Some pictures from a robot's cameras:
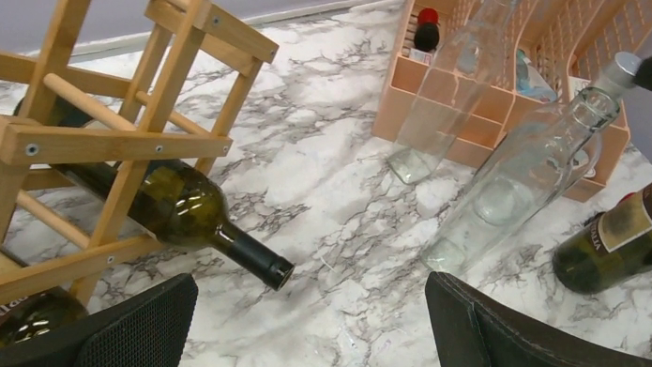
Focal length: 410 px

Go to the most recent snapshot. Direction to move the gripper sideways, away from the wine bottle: right.
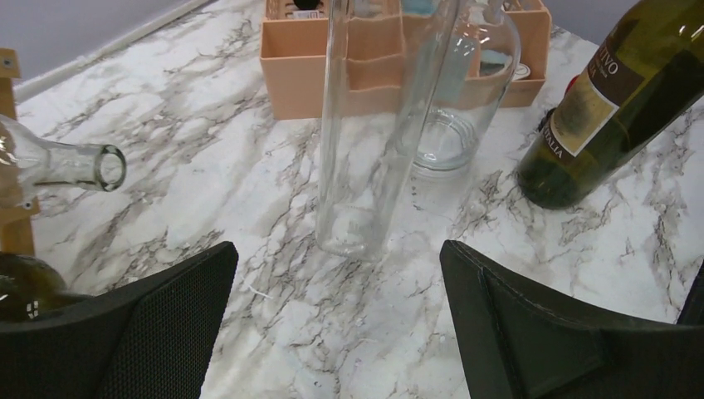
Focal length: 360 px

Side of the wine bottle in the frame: right.
